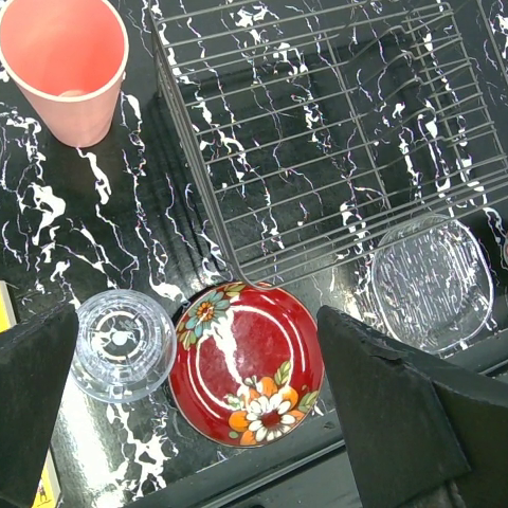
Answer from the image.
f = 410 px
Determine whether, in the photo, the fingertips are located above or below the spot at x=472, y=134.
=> below
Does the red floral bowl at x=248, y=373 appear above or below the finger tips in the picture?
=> below
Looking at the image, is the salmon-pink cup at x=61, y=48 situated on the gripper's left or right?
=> left
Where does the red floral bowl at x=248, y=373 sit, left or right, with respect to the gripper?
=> right
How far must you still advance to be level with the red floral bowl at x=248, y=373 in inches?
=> 3.8 inches
